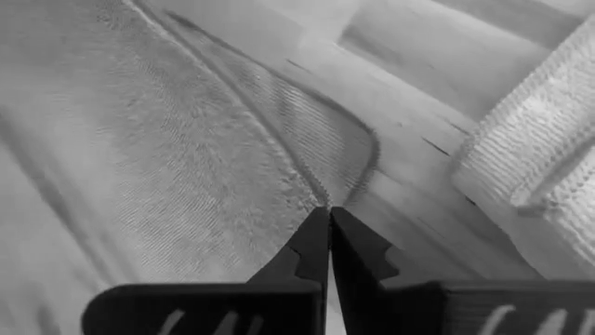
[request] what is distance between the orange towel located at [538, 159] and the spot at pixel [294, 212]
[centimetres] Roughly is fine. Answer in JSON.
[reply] {"answer_cm": 11}
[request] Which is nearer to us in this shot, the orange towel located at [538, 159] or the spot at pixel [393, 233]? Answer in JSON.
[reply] {"answer": "orange towel located at [538, 159]"}
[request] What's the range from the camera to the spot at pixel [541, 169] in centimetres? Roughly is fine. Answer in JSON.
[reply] {"answer_cm": 10}
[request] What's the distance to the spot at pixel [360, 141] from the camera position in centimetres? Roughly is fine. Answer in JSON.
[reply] {"answer_cm": 16}
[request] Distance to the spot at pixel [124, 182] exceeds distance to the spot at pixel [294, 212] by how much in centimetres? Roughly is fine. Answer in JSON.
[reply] {"answer_cm": 5}
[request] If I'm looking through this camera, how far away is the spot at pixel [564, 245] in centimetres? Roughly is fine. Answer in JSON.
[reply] {"answer_cm": 8}
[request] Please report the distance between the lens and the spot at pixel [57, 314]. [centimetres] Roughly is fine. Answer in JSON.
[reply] {"answer_cm": 23}
